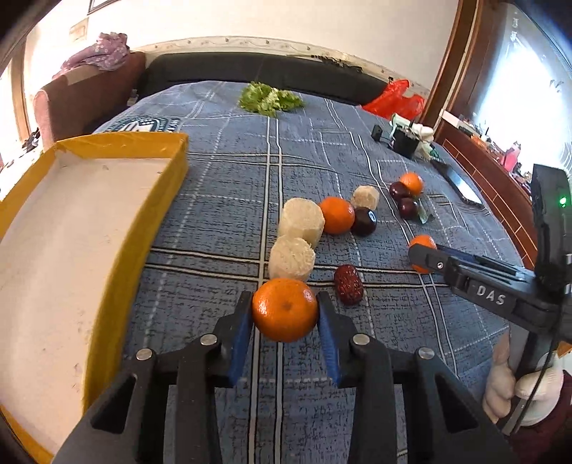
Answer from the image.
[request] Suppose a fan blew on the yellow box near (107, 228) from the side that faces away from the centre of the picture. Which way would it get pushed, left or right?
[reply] Right
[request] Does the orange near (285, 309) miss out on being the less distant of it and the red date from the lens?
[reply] No
